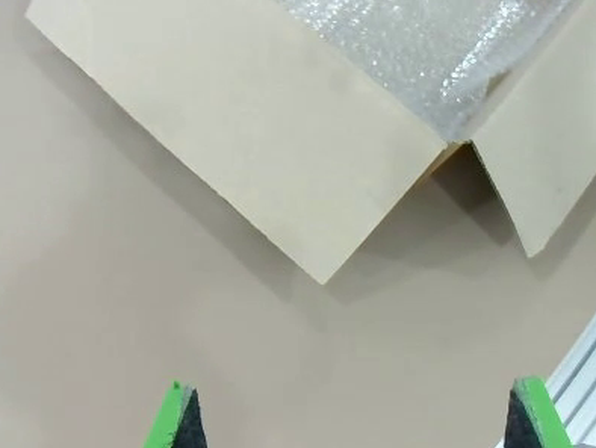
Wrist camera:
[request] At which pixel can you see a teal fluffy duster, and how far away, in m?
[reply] Not in the image.
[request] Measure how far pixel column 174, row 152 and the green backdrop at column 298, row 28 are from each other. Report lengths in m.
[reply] Not visible.
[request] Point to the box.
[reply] column 303, row 100
